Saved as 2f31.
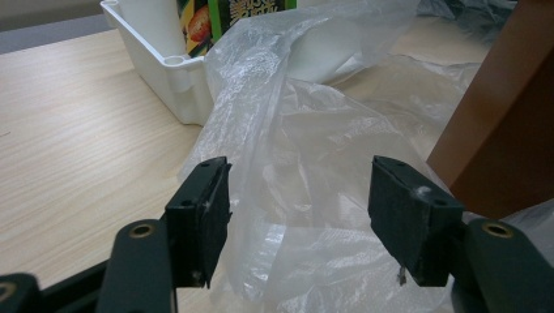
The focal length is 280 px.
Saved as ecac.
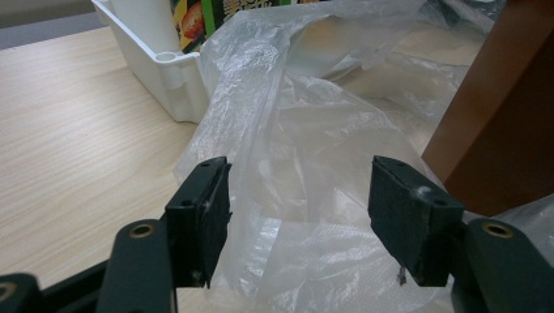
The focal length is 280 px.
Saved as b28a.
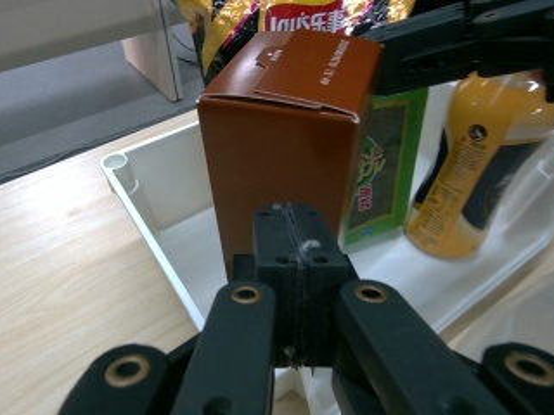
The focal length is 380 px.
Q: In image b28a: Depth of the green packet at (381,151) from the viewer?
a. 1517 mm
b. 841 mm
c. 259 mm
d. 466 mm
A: c
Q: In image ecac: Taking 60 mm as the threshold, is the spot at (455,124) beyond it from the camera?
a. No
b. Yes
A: b
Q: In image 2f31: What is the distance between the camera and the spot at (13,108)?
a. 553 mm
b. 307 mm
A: b
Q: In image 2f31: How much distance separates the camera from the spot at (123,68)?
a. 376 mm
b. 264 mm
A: a
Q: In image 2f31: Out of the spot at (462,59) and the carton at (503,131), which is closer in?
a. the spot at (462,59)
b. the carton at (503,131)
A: b
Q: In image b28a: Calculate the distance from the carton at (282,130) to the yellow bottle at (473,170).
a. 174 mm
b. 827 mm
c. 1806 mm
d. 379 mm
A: a
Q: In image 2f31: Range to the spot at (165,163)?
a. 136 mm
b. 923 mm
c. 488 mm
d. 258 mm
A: d
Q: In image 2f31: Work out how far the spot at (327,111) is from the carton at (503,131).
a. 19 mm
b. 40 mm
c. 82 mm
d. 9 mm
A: c
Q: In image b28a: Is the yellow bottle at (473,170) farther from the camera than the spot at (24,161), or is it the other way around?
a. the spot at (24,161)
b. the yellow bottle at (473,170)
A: a
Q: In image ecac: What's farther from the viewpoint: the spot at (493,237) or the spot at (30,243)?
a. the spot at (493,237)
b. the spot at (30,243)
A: b
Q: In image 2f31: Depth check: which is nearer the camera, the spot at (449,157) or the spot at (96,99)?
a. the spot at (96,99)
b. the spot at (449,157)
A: b
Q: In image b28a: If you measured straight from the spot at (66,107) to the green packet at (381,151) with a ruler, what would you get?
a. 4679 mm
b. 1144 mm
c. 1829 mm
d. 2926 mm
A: c
